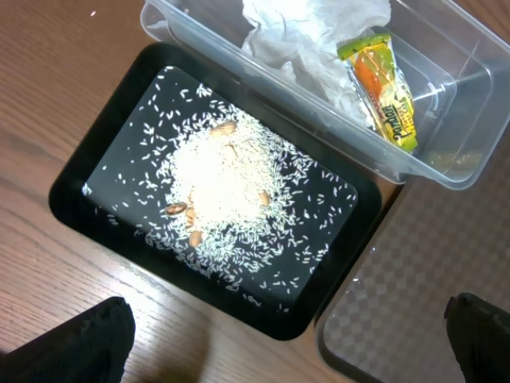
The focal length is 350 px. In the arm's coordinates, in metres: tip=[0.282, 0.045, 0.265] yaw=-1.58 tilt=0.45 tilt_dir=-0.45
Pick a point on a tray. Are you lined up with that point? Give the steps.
Tray: pixel (115, 117)
Spot straight below the gripper: (233, 210)
Error right in the picture ≈ -0.114 m
Error up in the picture ≈ 0.091 m
Picture right, in the arm's axes = (cos(yaw), sin(yaw)) = (cos(-1.58), sin(-1.58)) = (-0.009, -1.000)
Picture up, in the arm's axes = (-sin(yaw), cos(yaw)) = (1.000, -0.009)
Move = error right × picture right + error up × picture up = -0.114 × (-0.009, -1.000) + 0.091 × (1.000, -0.009) = (0.092, 0.113) m
Goal = tip + move = (0.282, 0.045) + (0.092, 0.113) = (0.374, 0.158) m
Distance to move = √(0.092² + 0.113²) = 0.146 m
Lined up (within 0.02 m)? 0.146 ≥ 0.02, so no
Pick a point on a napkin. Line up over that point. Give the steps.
Napkin: pixel (306, 32)
Spot straight below the gripper: (233, 210)
Error right in the picture ≈ 0.064 m
Error up in the picture ≈ 0.172 m
Picture right, in the arm's axes = (cos(yaw), sin(yaw)) = (cos(-1.58), sin(-1.58)) = (-0.009, -1.000)
Picture up, in the arm's axes = (-sin(yaw), cos(yaw)) = (1.000, -0.009)
Move = error right × picture right + error up × picture up = 0.064 × (-0.009, -1.000) + 0.172 × (1.000, -0.009) = (0.171, -0.066) m
Goal = tip + move = (0.282, 0.045) + (0.171, -0.066) = (0.453, -0.021) m
Distance to move = √(0.171² + (-0.066)²) = 0.183 m
Lined up before moving (within 0.02 m)? 0.183 ≥ 0.02, so no
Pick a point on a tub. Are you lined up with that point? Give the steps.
Tub: pixel (476, 106)
Spot straight below the gripper: (233, 210)
Error right in the picture ≈ 0.232 m
Error up in the picture ≈ 0.107 m
Picture right, in the arm's axes = (cos(yaw), sin(yaw)) = (cos(-1.58), sin(-1.58)) = (-0.009, -1.000)
Picture up, in the arm's axes = (-sin(yaw), cos(yaw)) = (1.000, -0.009)
Move = error right × picture right + error up × picture up = 0.232 × (-0.009, -1.000) + 0.107 × (1.000, -0.009) = (0.105, -0.233) m
Goal = tip + move = (0.282, 0.045) + (0.105, -0.233) = (0.387, -0.188) m
Distance to move = √(0.105² + (-0.233)²) = 0.256 m
Lined up (within 0.02 m)? 0.256 ≥ 0.02, so no
